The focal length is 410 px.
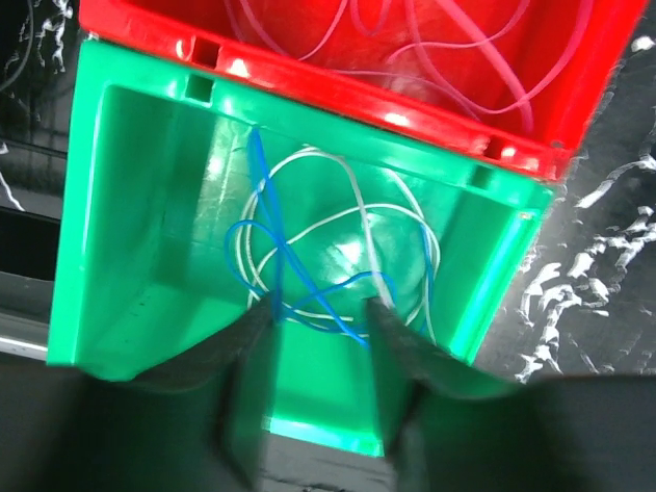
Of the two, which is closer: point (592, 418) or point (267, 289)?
point (592, 418)

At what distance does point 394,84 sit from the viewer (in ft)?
0.609

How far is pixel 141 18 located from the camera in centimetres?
10.9

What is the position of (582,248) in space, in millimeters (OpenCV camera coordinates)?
(140, 1, 221)

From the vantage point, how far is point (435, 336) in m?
0.201

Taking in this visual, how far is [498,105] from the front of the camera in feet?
0.617

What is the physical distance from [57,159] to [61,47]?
0.051 meters

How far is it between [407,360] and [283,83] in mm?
82

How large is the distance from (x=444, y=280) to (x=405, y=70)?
4.03 inches

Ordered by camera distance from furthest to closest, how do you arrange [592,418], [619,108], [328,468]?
[328,468] > [619,108] > [592,418]

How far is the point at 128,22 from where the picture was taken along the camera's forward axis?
0.109 metres

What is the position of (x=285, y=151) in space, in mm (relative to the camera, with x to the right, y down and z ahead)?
(-21, -46, 197)

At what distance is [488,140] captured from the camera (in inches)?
4.84

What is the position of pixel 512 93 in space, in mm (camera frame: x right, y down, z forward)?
(83, -69, 182)

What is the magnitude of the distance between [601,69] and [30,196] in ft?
0.857

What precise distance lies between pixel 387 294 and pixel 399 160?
109mm

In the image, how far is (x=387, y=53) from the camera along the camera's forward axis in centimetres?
18.2

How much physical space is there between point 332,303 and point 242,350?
0.133 m

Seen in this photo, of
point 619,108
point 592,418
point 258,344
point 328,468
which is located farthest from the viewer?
point 328,468

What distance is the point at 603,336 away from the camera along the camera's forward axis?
24.0 centimetres

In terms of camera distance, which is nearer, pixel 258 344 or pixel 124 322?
pixel 258 344

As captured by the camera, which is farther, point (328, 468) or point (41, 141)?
point (328, 468)

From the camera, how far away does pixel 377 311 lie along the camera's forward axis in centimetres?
12.1
